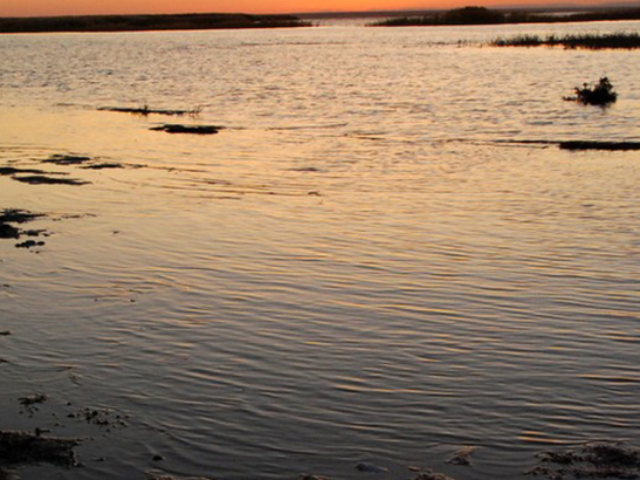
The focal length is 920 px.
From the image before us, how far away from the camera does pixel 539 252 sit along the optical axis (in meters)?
15.7

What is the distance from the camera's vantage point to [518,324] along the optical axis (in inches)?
453

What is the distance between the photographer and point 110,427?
8.44 meters

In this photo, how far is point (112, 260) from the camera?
49.7ft

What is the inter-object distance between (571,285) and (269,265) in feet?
15.3

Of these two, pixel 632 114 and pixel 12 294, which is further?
pixel 632 114

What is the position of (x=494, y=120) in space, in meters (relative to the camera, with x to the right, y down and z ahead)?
(7.07, -4.87, 37.79)

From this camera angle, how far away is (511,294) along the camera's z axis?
42.5ft

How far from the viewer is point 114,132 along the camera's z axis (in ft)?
114

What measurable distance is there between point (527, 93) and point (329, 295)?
37.4 m

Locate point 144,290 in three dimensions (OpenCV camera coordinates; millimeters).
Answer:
(-2573, 745, 13293)

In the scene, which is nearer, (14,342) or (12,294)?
(14,342)

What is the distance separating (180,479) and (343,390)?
246cm

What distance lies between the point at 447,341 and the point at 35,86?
51.4m

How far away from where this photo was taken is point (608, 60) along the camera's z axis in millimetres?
69138

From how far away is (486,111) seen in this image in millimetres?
40545

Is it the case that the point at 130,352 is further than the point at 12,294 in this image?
No

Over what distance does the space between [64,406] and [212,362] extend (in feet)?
6.08

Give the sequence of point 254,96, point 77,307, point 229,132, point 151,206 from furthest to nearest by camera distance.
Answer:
point 254,96 > point 229,132 > point 151,206 > point 77,307

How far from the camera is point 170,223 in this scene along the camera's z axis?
1843 centimetres

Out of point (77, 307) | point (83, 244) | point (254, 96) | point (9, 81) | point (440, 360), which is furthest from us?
point (9, 81)

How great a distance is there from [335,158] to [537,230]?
11821 mm

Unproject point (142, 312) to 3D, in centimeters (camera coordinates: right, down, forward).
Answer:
(-240, 97, 1221)
